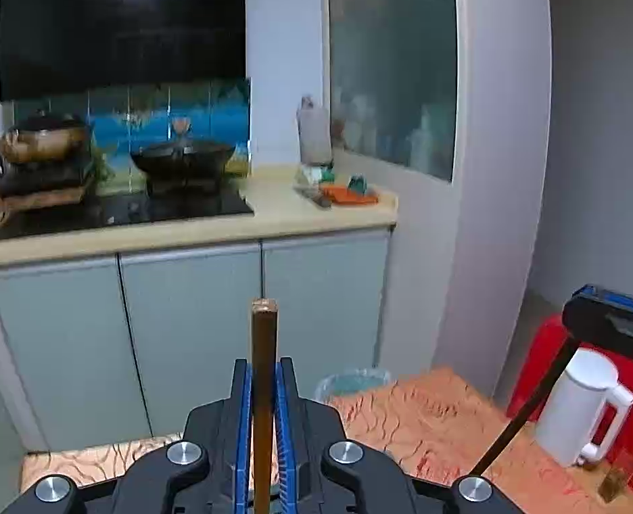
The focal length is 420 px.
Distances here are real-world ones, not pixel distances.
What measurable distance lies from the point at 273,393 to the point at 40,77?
140.3 cm

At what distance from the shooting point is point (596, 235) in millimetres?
1822

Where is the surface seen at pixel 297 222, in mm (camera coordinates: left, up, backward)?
(47, 88, -1075)

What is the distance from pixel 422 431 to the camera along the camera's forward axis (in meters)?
0.520

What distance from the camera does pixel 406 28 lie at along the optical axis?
983mm

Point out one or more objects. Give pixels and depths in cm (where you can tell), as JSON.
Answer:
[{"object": "small glass", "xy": [620, 475]}, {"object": "stove", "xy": [122, 214], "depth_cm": 105.1}, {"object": "white kettle", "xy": [581, 407], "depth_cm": 65.7}, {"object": "brown wooden chopstick", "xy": [263, 363], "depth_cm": 11.0}, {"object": "bin", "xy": [352, 383]}]

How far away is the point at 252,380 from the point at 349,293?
3.635 feet

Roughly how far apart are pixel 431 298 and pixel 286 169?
2.634ft

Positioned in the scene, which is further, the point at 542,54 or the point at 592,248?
the point at 592,248

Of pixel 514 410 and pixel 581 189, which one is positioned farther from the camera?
pixel 581 189

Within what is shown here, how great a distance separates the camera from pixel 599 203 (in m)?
1.776

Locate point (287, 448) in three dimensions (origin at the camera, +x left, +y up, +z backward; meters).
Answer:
(0.005, -0.041, -0.083)

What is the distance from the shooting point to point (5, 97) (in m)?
1.004

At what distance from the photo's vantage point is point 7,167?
0.992 metres

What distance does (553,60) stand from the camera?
1835 millimetres

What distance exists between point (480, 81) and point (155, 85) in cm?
106.2

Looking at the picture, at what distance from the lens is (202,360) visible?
1116 mm

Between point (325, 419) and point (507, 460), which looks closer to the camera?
point (325, 419)
